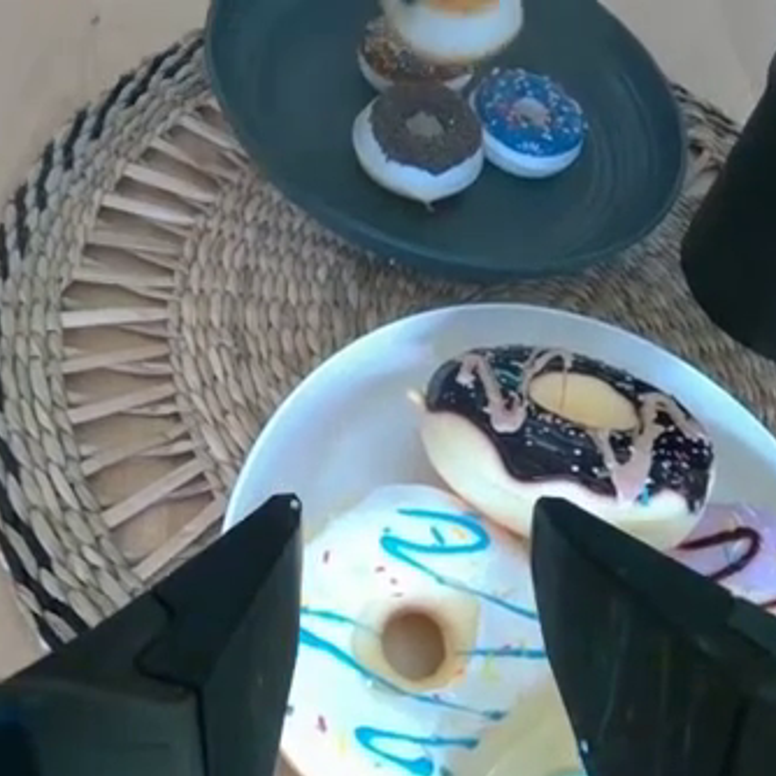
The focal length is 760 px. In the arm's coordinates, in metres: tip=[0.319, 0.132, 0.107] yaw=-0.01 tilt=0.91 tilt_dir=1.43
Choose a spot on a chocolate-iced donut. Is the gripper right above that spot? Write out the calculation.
Chocolate-iced donut: pixel (565, 437)
Spot straight below the gripper: (341, 667)
Gap right in the image: about 0.050 m
Gap up in the image: about 0.051 m
Image right, in the arm's axes = (cos(yaw), sin(yaw)) = (cos(-0.01), sin(-0.01)) = (1.000, -0.010)
Image up, in the arm's axes = (-sin(yaw), cos(yaw)) = (0.010, 1.000)
Move = gap right * image right + gap up * image up = 0.050 * (1.000, -0.010) + 0.051 * (0.010, 1.000) = (0.051, 0.050) m
Goal = tip + move = (0.319, 0.132) + (0.051, 0.050) = (0.370, 0.182) m
Length of the move = sqrt(0.051^2 + 0.050^2) = 0.071 m
Lined up (within 0.02 m)? 0.071 >= 0.02, so no
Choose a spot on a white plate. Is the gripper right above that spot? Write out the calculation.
White plate: pixel (298, 475)
Spot straight below the gripper: (341, 667)
Gap right in the image: about -0.012 m
Gap up in the image: about 0.057 m
Image right, in the arm's axes = (cos(yaw), sin(yaw)) = (cos(-0.01), sin(-0.01)) = (1.000, -0.010)
Image up, in the arm's axes = (-sin(yaw), cos(yaw)) = (0.010, 1.000)
Move = gap right * image right + gap up * image up = -0.012 * (1.000, -0.010) + 0.057 * (0.010, 1.000) = (-0.011, 0.057) m
Goal = tip + move = (0.319, 0.132) + (-0.011, 0.057) = (0.308, 0.189) m
Length of the move = sqrt((-0.011)^2 + 0.057^2) = 0.058 m
Lined up (within 0.02 m)? 0.058 >= 0.02, so no
